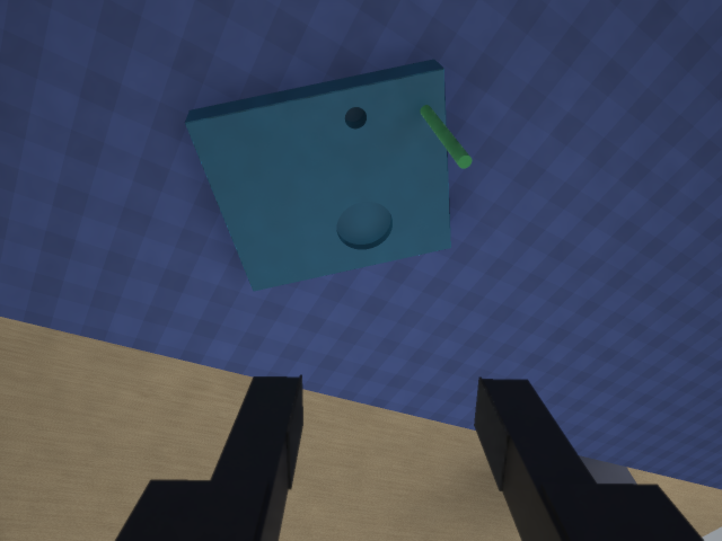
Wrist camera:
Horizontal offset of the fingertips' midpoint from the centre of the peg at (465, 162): 5.6 cm
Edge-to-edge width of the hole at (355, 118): 1.0 cm
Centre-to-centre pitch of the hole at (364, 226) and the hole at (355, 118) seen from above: 6.1 cm
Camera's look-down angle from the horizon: 51 degrees
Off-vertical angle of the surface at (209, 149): 90 degrees
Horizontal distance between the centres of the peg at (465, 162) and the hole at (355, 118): 3.3 cm
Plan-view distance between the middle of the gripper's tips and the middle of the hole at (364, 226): 3.0 cm
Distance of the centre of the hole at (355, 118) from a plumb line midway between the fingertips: 3.5 cm
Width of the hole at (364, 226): 3.1 cm
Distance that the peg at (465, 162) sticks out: 5.7 cm
